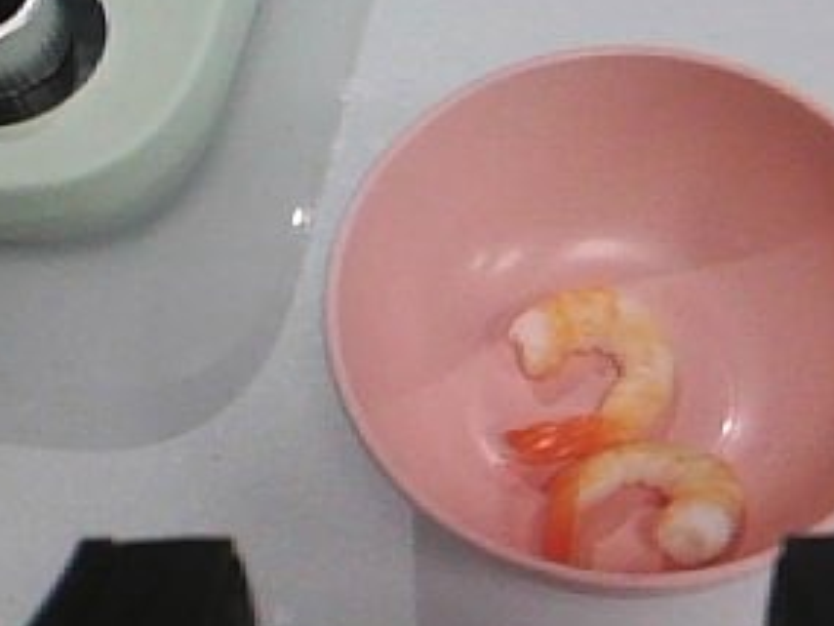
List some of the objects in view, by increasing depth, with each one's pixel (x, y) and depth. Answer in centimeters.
1. shrimp: [700, 516], 32.1 cm
2. shrimp: [554, 329], 35.7 cm

